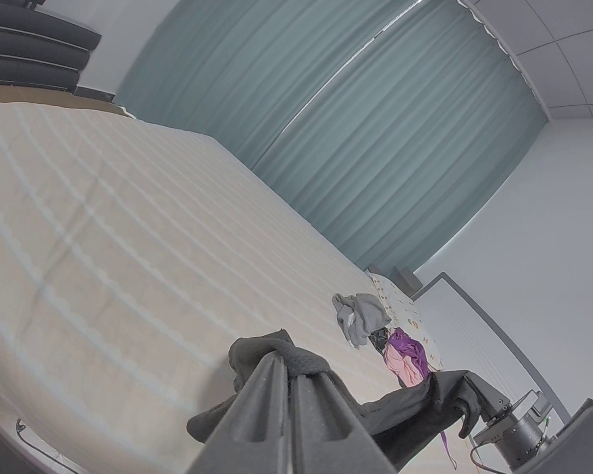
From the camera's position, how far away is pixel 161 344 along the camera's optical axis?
24.6cm

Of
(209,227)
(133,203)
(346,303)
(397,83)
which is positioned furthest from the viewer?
(397,83)

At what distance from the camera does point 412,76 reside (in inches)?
54.98

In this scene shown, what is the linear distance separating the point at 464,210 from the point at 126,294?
2.296m

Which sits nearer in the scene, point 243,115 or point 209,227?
point 209,227

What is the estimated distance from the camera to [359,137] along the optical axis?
5.241 ft

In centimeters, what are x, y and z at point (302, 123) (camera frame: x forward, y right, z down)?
(159.4, 5.0, -87.1)

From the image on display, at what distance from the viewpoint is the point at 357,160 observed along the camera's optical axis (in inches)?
65.16

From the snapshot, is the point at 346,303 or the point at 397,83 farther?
the point at 397,83

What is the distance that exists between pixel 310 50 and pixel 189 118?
3.692 ft

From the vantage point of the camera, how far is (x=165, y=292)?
314 millimetres

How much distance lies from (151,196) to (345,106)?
1575mm

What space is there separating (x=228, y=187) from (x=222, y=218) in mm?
292

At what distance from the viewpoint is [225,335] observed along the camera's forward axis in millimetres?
341

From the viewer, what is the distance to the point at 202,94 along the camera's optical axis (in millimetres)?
1550

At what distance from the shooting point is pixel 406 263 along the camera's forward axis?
1.899m

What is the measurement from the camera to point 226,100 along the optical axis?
156.0 centimetres

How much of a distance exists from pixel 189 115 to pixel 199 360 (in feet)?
6.403

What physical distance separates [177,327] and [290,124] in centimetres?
166.0

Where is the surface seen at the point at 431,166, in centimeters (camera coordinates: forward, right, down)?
(161.7, 111.0, -58.3)

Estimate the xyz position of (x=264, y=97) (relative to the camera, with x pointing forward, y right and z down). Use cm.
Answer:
(154.2, -24.0, -108.3)

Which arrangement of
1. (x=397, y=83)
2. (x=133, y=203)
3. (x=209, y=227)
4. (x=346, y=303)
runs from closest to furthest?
(x=133, y=203)
(x=209, y=227)
(x=346, y=303)
(x=397, y=83)

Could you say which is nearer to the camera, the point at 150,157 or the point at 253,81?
the point at 150,157
